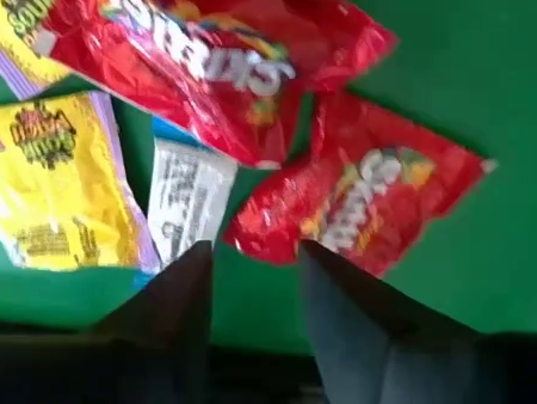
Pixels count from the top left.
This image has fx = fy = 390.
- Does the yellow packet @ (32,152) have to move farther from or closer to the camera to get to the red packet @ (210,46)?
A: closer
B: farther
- A
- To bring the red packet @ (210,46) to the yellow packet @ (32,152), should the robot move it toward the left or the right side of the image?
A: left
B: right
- A
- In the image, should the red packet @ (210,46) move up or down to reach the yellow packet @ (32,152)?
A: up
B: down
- B
